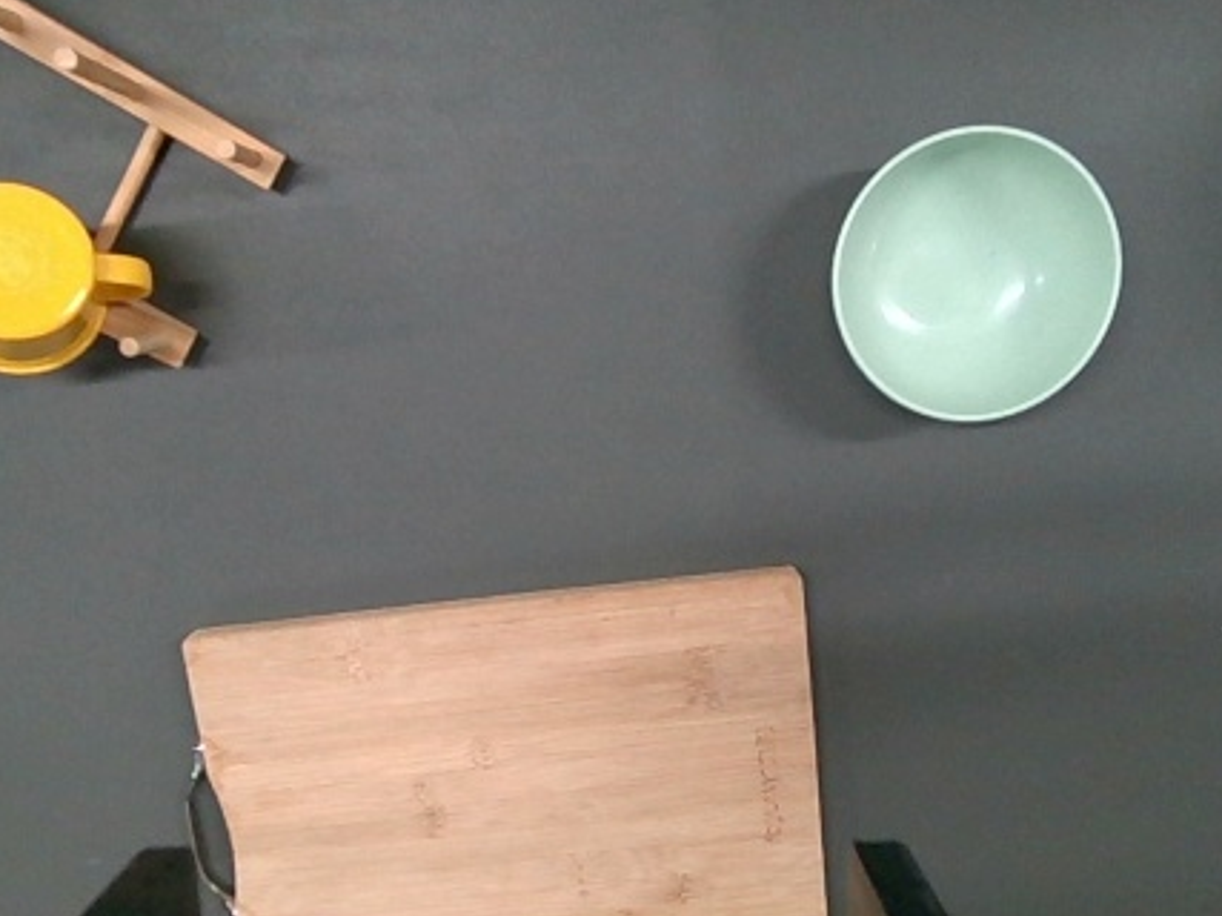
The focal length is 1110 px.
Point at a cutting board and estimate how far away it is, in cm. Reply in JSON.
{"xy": [528, 797], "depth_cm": 60.6}
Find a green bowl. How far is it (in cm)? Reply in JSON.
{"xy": [980, 253], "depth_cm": 55.0}
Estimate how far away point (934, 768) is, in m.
0.618
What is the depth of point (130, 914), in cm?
12.9
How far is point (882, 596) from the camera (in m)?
0.598
